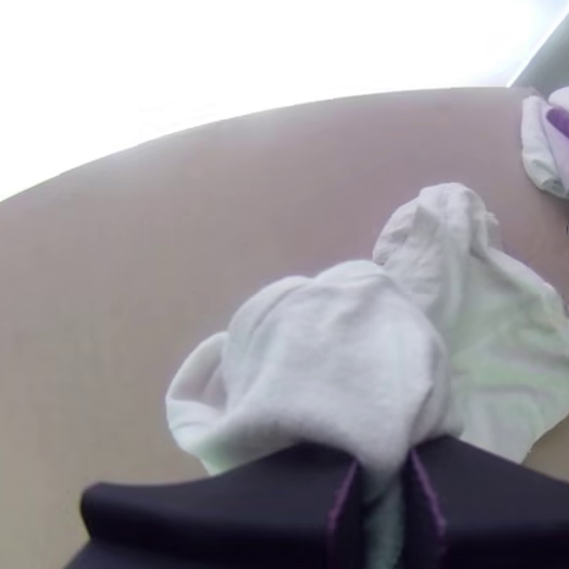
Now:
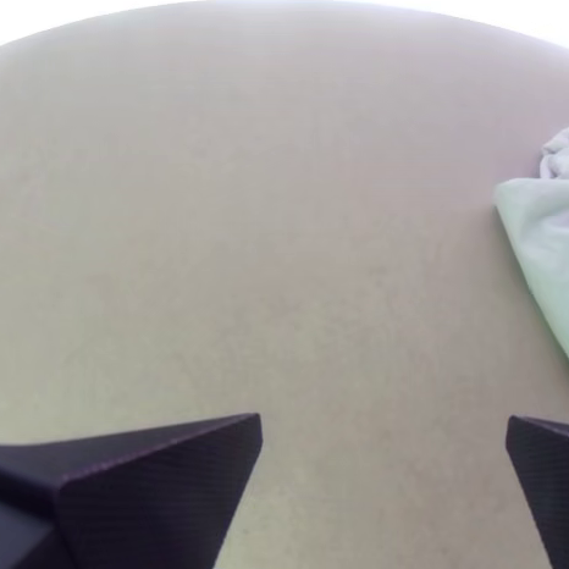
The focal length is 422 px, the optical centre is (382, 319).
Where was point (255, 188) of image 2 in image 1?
[63, 443]
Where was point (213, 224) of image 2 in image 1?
[43, 489]
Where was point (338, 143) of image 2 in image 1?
[119, 362]
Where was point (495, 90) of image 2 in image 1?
[281, 206]
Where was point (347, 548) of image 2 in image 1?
out of view
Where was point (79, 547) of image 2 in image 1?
on the gripper
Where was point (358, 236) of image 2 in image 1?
[161, 462]
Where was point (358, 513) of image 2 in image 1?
out of view
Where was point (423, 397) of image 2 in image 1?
out of view
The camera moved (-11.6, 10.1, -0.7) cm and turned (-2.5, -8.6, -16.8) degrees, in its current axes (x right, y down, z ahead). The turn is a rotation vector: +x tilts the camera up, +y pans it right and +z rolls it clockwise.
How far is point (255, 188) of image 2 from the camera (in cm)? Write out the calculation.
In image 1: (63, 443)
Lens distortion: too large to triangulate
Depth by eye ≈ 26.3 cm
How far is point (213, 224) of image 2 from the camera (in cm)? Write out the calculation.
In image 1: (43, 489)
Lens distortion: too large to triangulate
Depth by eye ≈ 24.8 cm
